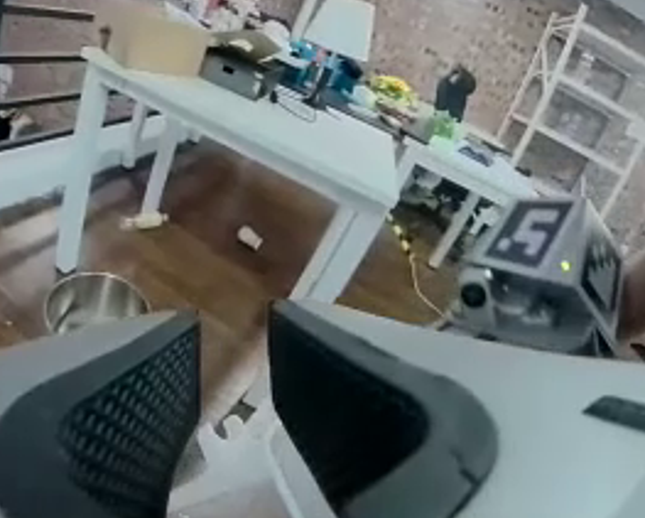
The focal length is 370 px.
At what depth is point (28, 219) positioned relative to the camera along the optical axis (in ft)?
3.65

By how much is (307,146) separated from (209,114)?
0.728 ft

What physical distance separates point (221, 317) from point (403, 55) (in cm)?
310.0

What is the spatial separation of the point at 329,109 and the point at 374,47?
8.496ft

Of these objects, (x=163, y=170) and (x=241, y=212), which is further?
(x=241, y=212)

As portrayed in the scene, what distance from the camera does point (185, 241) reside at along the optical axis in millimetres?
1517

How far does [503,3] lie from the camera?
2902 millimetres

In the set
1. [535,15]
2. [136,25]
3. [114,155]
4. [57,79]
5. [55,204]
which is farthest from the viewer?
[57,79]

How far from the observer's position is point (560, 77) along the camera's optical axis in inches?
101.21

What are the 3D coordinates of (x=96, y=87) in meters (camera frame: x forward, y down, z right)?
(0.733, -0.396, -0.557)

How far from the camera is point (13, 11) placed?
700mm

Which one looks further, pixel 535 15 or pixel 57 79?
pixel 57 79

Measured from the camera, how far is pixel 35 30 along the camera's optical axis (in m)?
3.35

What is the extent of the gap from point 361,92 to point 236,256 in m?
0.92

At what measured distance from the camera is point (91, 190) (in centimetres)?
144.5

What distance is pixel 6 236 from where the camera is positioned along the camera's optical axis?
101.2 centimetres

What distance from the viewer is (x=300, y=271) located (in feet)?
5.70

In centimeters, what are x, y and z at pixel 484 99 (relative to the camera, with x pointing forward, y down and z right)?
(337.1, -143.3, 164.6)

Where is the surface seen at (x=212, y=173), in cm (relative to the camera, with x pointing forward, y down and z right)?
(205.7, -47.8, -63.5)

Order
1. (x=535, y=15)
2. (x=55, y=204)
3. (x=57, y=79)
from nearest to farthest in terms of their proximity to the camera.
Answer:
(x=55, y=204) → (x=535, y=15) → (x=57, y=79)

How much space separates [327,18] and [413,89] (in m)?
2.77

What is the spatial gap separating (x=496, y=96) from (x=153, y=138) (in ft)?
10.49

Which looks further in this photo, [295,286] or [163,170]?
[295,286]
